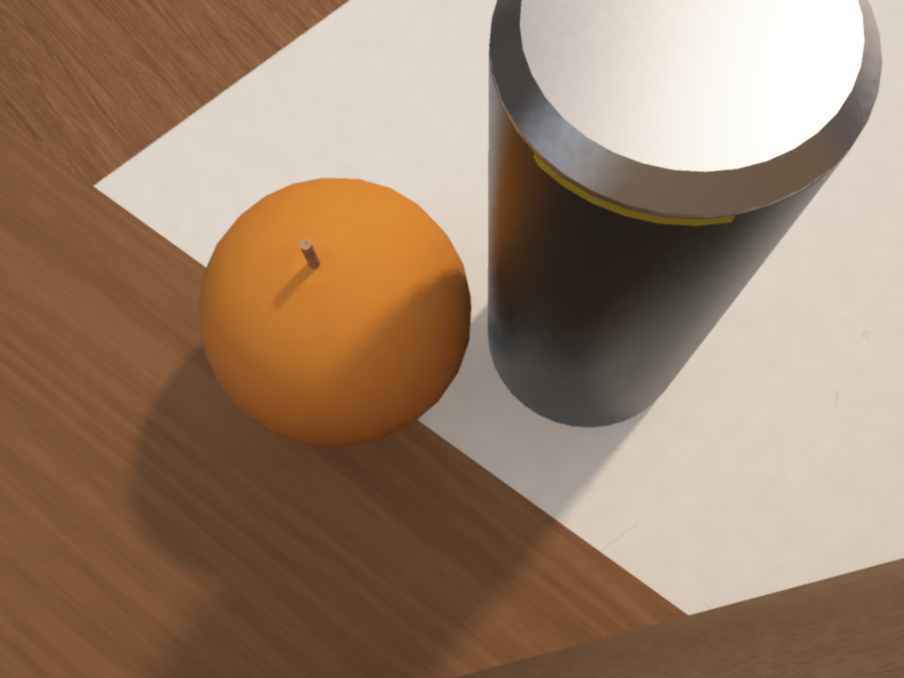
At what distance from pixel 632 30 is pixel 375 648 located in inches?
6.42

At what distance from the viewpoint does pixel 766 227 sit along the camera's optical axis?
11.9 centimetres

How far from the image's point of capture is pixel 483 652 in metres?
0.22

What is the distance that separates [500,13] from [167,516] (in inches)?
6.53

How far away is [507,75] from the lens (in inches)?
4.55

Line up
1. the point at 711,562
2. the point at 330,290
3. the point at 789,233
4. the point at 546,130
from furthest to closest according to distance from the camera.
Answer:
the point at 789,233 → the point at 711,562 → the point at 330,290 → the point at 546,130

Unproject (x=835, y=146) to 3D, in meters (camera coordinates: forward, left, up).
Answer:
(0.110, -0.049, 0.025)

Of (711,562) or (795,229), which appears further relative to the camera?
(795,229)

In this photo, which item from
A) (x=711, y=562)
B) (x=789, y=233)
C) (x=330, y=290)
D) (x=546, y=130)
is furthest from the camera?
(x=789, y=233)

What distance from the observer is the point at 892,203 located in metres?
0.25

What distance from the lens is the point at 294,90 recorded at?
27.0cm

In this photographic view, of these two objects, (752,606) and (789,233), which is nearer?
(752,606)

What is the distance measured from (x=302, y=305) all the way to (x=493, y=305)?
0.140 feet

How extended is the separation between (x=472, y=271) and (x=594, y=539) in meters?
0.08

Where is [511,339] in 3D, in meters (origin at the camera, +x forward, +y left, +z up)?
(0.193, -0.013, 0.000)

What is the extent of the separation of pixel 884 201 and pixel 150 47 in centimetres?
94.4

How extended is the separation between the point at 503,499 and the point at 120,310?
4.82 inches

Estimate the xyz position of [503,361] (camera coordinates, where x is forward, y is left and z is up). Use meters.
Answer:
(0.216, -0.013, -0.006)

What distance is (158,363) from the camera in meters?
0.24

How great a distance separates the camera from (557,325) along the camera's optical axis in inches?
6.37

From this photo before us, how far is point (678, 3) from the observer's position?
11.5 cm

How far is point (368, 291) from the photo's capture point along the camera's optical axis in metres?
0.18
